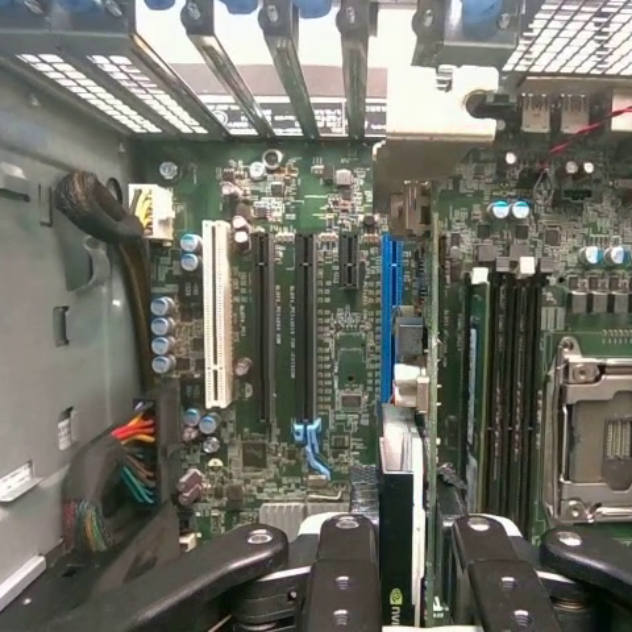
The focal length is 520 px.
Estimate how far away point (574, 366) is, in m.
0.25
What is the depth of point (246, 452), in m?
0.25
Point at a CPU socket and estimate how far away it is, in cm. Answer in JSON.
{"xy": [619, 415], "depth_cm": 25.8}
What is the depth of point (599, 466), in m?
0.26
